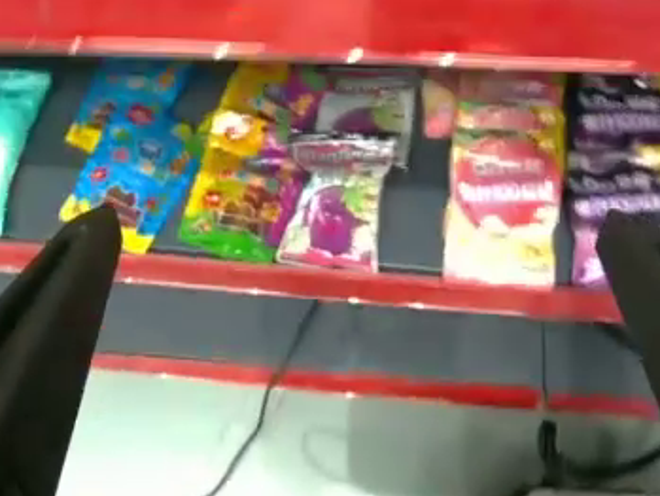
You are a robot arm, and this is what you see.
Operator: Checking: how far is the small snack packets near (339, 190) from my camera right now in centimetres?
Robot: approx. 65.6 centimetres
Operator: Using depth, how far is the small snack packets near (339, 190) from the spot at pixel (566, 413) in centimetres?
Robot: approx. 63.7 centimetres
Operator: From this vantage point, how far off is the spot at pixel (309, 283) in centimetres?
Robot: approx. 67.3 centimetres
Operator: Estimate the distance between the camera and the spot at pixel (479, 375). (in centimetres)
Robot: approx. 99.6 centimetres
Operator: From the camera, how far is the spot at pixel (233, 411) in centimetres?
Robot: approx. 107.9 centimetres
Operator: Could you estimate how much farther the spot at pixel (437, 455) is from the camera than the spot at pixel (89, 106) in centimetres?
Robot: approx. 33.8 centimetres
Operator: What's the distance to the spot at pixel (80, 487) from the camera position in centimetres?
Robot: approx. 105.0 centimetres
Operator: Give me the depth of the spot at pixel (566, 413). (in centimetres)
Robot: approx. 103.9 centimetres
